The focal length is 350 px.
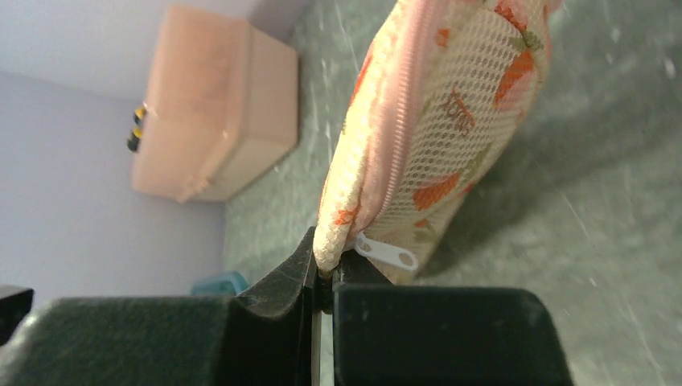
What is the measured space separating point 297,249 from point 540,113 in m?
0.211

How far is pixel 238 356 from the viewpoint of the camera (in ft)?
0.120

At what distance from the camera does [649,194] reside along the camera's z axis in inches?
7.32

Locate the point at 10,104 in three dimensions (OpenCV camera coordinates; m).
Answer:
(-0.701, -0.181, 0.718)

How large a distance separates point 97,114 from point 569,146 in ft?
3.092

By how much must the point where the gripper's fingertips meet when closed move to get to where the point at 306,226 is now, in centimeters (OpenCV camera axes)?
(-5.3, 3.2, 35.7)

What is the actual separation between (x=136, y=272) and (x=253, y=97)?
500 millimetres

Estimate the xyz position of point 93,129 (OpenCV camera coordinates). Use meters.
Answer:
(-0.581, -0.143, 0.791)

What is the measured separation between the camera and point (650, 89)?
0.192 m

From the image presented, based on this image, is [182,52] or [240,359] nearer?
[240,359]

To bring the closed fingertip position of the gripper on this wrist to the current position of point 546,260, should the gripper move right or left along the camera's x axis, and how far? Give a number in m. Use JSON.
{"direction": "right", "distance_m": 0.135}

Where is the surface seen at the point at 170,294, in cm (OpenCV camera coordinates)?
(-39.3, 23.0, 77.1)

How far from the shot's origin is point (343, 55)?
484 mm

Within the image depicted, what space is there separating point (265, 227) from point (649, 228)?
55.3 centimetres

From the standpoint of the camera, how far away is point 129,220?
772 millimetres

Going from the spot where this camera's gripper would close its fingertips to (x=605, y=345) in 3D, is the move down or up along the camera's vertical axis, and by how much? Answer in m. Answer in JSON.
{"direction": "down", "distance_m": 0.067}

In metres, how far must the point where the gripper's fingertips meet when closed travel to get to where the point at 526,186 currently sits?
0.163

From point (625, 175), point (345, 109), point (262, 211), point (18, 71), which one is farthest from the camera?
point (18, 71)

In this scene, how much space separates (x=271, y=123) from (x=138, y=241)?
472 millimetres

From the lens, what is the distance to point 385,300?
0.033 metres

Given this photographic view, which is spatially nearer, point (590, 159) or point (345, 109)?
point (590, 159)

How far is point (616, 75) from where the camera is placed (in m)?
0.207

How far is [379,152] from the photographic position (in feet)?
0.294

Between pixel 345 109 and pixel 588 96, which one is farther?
pixel 345 109

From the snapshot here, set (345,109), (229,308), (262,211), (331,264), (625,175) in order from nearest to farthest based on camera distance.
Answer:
1. (229,308)
2. (331,264)
3. (625,175)
4. (345,109)
5. (262,211)

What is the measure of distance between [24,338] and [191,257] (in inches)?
34.18

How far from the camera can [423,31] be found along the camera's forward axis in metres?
0.087
